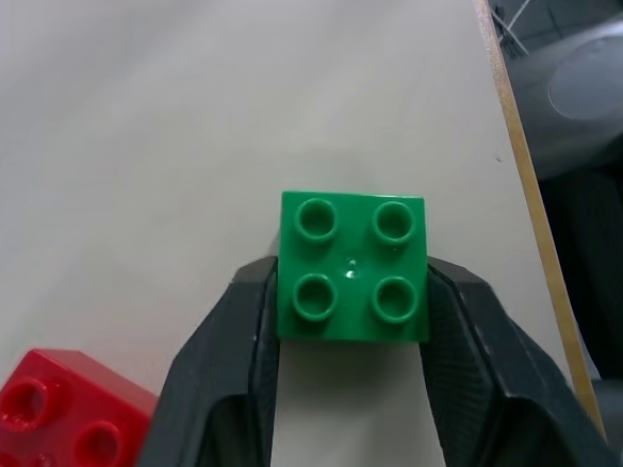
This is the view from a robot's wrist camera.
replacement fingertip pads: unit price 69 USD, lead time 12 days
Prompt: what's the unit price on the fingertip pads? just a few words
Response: 69 USD

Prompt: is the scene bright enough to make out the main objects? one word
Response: Yes

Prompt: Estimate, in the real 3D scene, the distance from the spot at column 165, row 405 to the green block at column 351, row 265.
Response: The distance is about 4.6 cm.

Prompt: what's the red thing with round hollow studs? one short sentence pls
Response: It's a red toy building brick.

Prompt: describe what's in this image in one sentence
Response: A black two-fingered gripper holds a green toy brick with four studs over a pale tabletop, with part of a red brick at the lower left.

